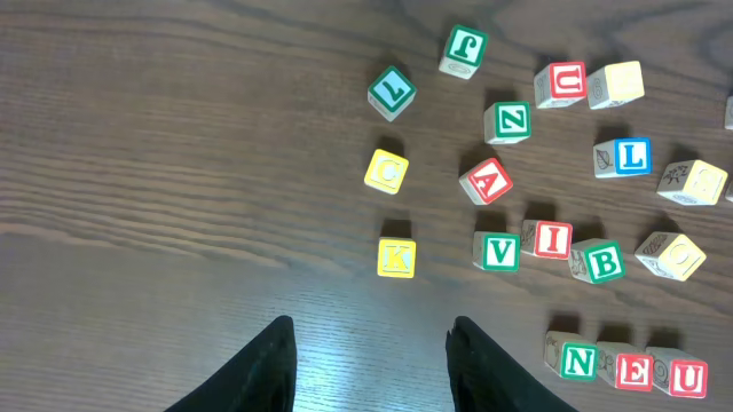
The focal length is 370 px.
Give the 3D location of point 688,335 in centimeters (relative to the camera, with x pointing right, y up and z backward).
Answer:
(29.1, -11.8, -33.5)

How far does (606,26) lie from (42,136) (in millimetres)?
528

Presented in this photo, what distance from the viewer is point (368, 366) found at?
33.5cm

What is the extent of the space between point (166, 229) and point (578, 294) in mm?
379

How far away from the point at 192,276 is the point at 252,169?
11.1 cm

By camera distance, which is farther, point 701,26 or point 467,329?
point 701,26

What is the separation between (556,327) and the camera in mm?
335

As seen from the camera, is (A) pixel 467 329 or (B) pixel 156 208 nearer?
(A) pixel 467 329

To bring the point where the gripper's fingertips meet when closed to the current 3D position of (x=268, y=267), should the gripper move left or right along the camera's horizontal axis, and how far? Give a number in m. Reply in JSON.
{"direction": "left", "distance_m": 0.090}

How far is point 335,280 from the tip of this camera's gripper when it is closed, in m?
0.244

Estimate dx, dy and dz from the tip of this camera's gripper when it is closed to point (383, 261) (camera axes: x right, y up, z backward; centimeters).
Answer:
(1.3, -1.1, -21.1)

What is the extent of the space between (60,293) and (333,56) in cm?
33.0

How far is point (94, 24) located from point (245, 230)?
0.237 m

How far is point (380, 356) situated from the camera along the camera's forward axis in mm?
335

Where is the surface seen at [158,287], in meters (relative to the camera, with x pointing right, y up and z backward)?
(-0.191, -0.074, -0.335)

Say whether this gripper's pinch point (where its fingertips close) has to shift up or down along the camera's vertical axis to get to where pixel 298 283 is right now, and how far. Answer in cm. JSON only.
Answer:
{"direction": "down", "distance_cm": 3.5}

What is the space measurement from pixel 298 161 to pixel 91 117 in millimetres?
196

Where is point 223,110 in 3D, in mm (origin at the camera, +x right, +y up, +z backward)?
(-132, 88, -338)

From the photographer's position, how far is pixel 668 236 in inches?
12.38

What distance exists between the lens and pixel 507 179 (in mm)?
307

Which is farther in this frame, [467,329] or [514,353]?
[514,353]

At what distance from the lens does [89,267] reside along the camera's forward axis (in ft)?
1.100

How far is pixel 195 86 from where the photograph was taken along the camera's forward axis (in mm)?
338

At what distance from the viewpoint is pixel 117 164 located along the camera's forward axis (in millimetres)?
337

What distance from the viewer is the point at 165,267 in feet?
1.100
